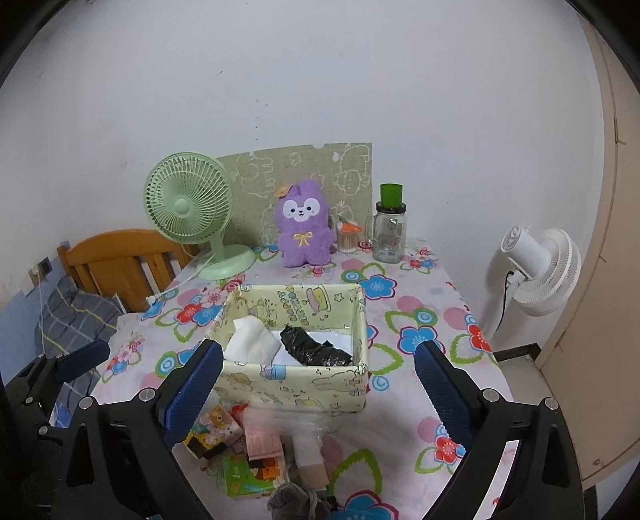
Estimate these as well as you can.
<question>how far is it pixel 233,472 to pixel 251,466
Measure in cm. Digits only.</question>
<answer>2.2</answer>
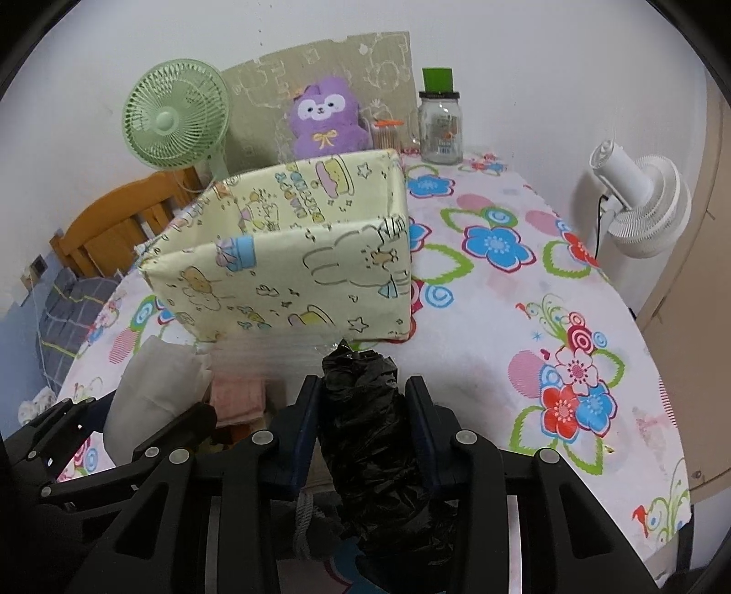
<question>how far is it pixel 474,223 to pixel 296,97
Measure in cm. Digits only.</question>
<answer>42.8</answer>
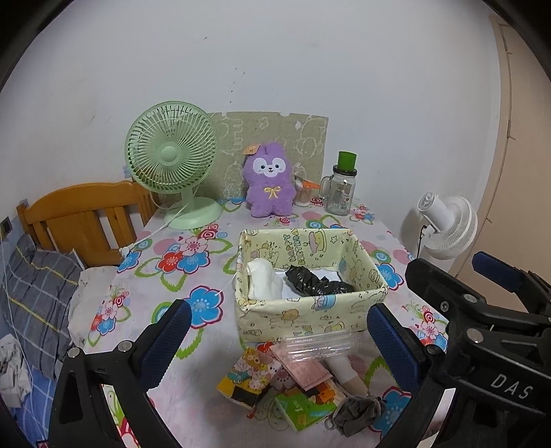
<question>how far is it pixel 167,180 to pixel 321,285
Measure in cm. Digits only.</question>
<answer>37.8</answer>
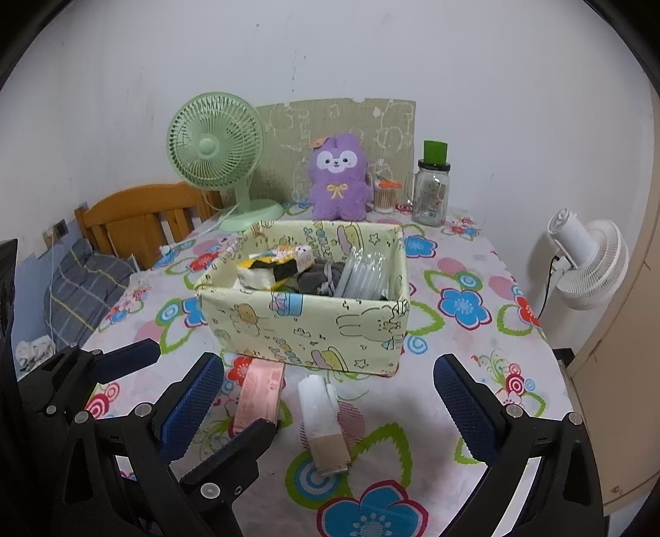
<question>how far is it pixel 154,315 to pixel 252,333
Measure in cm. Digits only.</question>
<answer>22.5</answer>
